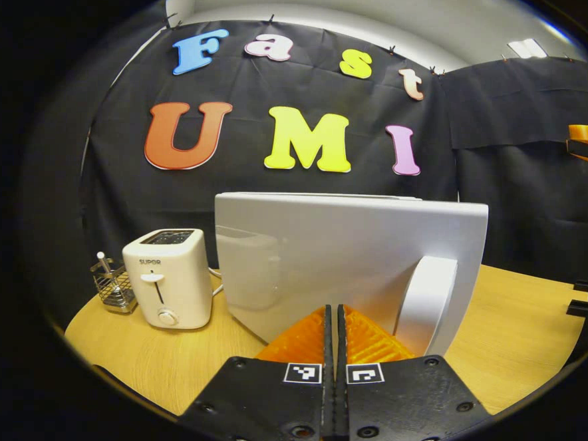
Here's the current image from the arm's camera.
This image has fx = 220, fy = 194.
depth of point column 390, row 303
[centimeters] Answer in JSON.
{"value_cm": 12.8}
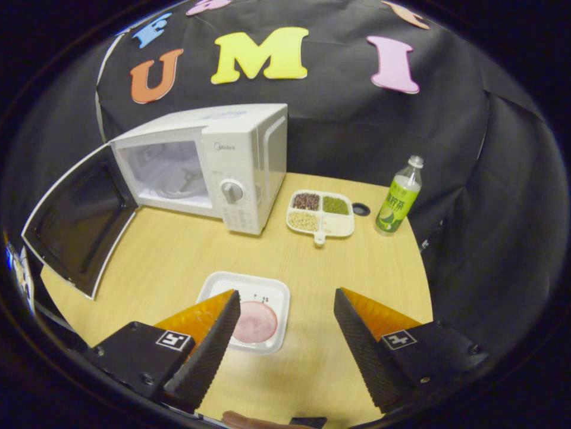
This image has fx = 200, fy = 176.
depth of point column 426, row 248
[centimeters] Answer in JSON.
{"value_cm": 85.7}
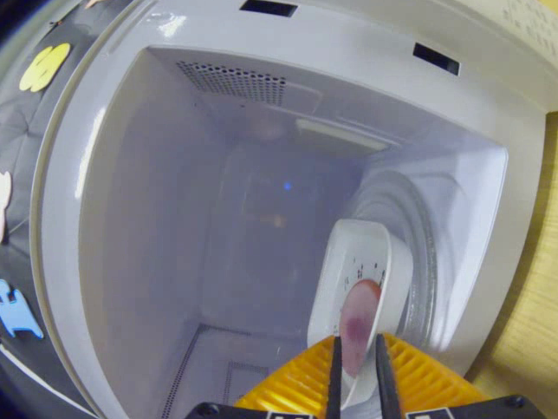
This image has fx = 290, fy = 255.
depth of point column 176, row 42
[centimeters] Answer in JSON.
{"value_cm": 8.9}
